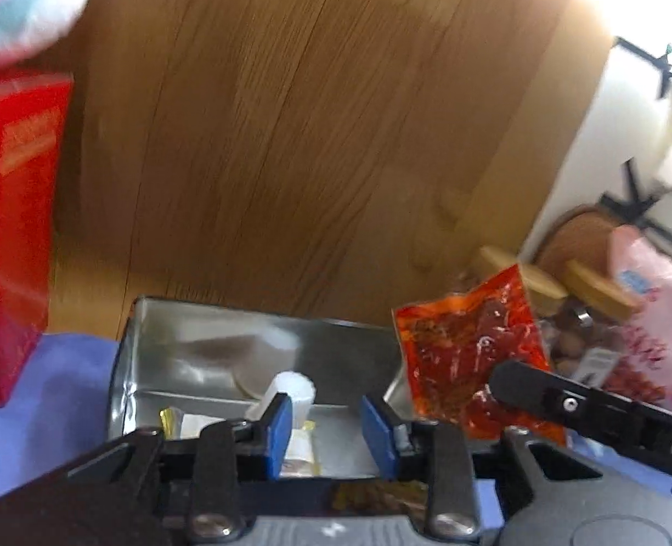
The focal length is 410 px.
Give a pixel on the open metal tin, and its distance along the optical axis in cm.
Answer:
[169,348], 24.2 cm

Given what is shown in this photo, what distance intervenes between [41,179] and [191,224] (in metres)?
0.126

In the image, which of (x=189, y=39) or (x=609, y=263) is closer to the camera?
(x=189, y=39)

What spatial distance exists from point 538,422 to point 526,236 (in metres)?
0.279

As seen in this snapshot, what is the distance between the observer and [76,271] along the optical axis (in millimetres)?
294

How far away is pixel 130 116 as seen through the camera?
0.254 m

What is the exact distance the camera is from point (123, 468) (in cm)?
7.3

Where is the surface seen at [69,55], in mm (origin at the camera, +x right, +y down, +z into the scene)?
(-189, -161, 216)

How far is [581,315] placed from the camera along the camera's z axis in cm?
33.2

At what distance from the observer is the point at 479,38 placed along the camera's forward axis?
0.265 metres

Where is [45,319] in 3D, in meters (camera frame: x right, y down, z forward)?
(-0.236, 0.033, 0.269)

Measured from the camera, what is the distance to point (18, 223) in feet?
0.607

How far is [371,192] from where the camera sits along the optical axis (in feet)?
1.068

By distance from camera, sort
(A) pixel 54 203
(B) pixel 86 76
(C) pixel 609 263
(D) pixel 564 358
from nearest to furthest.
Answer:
(B) pixel 86 76 < (A) pixel 54 203 < (D) pixel 564 358 < (C) pixel 609 263

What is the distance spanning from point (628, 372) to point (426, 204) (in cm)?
30.7

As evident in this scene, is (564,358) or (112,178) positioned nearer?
(112,178)

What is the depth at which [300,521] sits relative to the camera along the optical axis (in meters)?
0.059

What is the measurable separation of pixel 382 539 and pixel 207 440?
48mm
